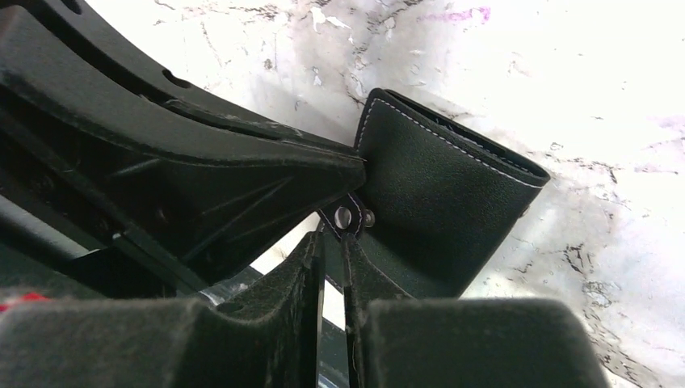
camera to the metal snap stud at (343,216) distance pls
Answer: 0.17 meters
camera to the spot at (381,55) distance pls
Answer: 0.15 meters
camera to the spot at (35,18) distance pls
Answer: 0.08 meters
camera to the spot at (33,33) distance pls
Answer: 0.07 meters
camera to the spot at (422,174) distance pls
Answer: 0.14 meters
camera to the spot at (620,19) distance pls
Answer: 0.10 meters
